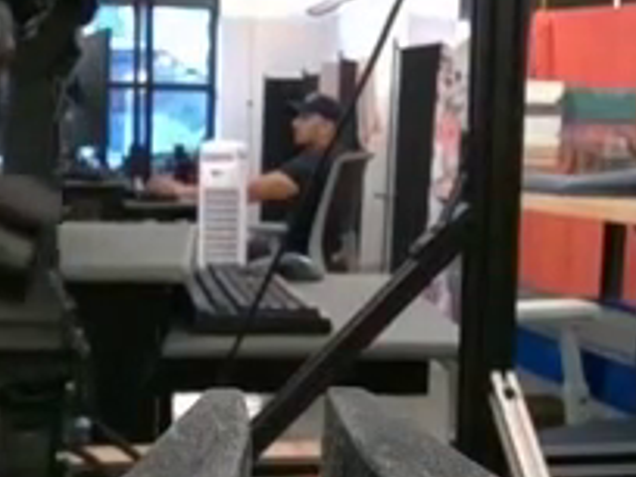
Prompt: Figure out whether pixel x=316, y=20 or pixel x=185, y=269 is nearer the camera.
Response: Pixel x=185, y=269.

Prompt: dist pixel x=185, y=269 to pixel x=188, y=42? (in centimetres)
Response: 396 cm.

Prompt: Length of the straight line joining pixel x=204, y=23 and pixel x=316, y=20? (in centimetres)
Response: 59 cm.

